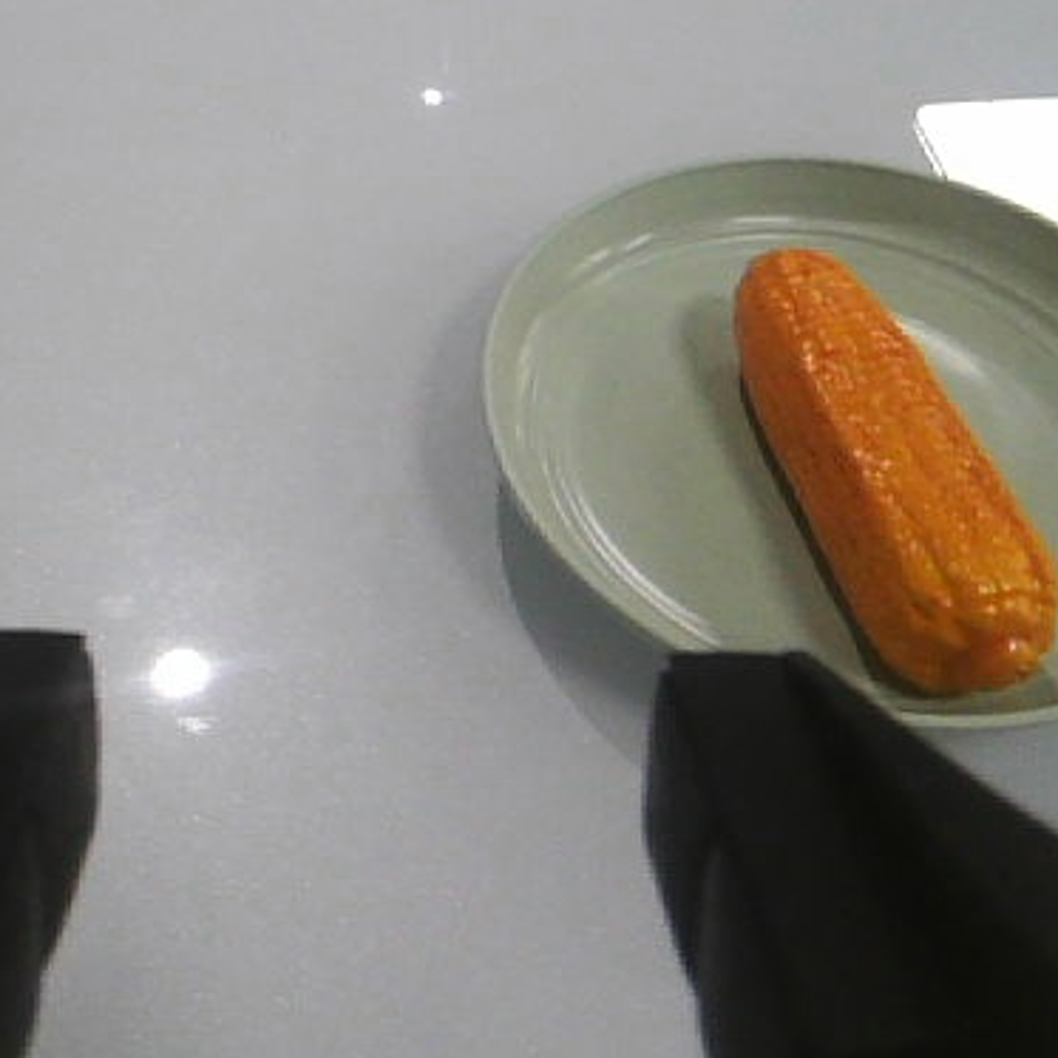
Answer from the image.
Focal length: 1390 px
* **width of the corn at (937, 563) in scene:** 4.4 cm
